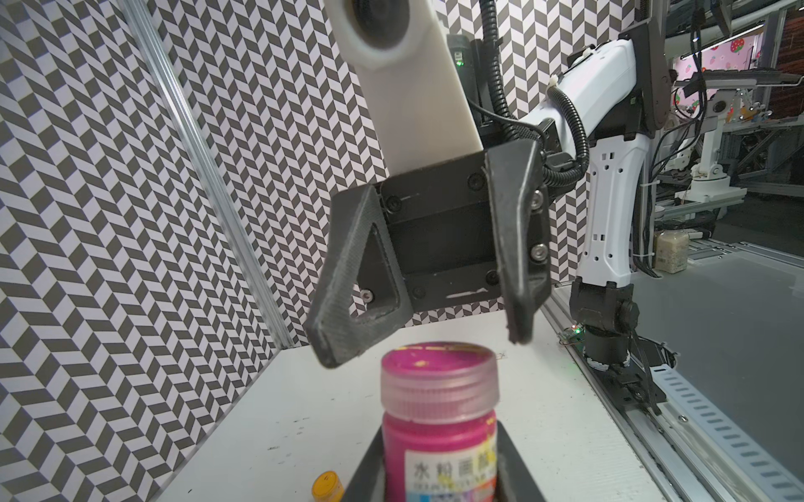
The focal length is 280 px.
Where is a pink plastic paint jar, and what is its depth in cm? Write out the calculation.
Location: (450, 445)
Edges: (382, 422), (496, 422)
Apparent size = 496 − 382 = 114 px
Real size ≈ 2.9 cm
Distance from the camera = focal length × real size ÷ apparent size = 280 × 2.9 ÷ 114 = 7.1 cm
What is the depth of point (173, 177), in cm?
57.4
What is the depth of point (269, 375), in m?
0.669
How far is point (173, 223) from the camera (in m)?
0.558
